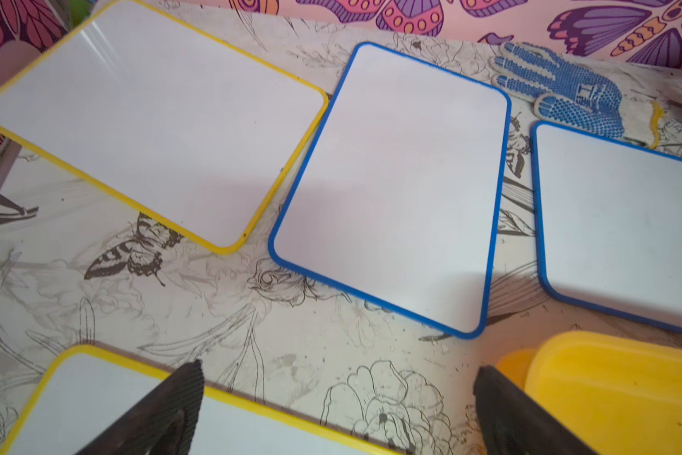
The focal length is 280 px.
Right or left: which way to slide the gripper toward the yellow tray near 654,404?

right

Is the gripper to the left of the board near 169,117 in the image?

no

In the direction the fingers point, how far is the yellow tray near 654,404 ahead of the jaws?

9 cm

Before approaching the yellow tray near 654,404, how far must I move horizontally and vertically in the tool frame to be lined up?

27 cm right, 15 cm down

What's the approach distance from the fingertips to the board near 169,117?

25 cm

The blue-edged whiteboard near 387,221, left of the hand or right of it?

right

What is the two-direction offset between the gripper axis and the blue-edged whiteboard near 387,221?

5 cm right, 4 cm down

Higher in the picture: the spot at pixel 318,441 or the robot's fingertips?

the robot's fingertips

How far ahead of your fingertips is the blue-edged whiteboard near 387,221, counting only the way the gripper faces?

19 cm

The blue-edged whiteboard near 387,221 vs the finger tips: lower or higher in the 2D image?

higher

